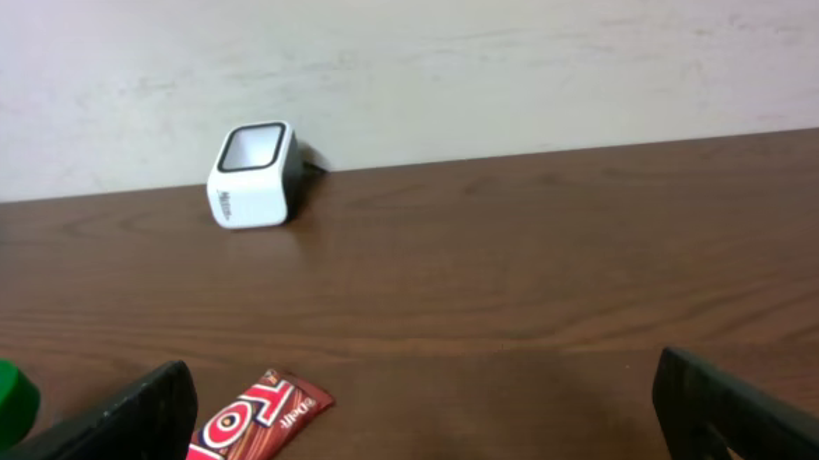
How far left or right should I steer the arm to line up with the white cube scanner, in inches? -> 7 in left
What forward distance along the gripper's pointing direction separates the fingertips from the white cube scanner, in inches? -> 15 in
